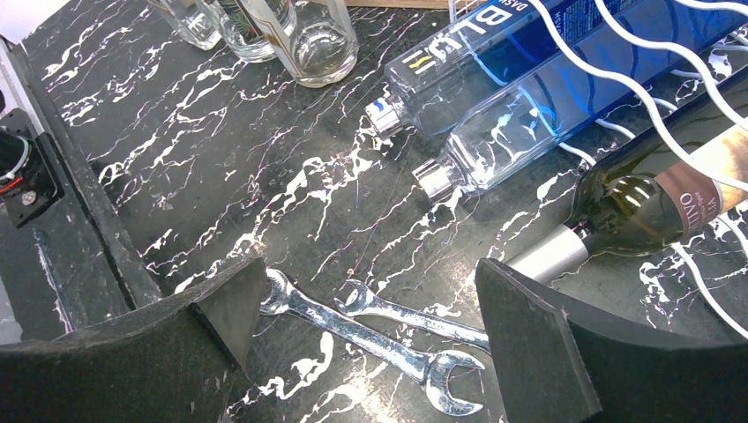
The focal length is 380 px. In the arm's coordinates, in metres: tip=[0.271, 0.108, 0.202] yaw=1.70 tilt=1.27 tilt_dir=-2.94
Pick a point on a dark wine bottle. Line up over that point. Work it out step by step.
Dark wine bottle: pixel (647, 200)
Going straight down, the gripper lands at: (421, 320)
Error right in the picture ≈ 0.158 m
Error up in the picture ≈ 0.062 m
Picture right, in the arm's axes = (cos(yaw), sin(yaw)) = (cos(1.70), sin(1.70)) = (-0.129, 0.992)
Picture up, in the arm's axes = (-sin(yaw), cos(yaw)) = (-0.992, -0.129)
Move = error right · picture right + error up · picture up = 0.158 · (-0.129, 0.992) + 0.062 · (-0.992, -0.129) = (-0.082, 0.149) m
New position = tip + move = (0.271, 0.108) + (-0.082, 0.149) = (0.189, 0.257) m
Length of the move = √((-0.082)² + 0.149²) = 0.170 m
Lined up already (within 0.02 m)? 0.170 ≥ 0.02, so no
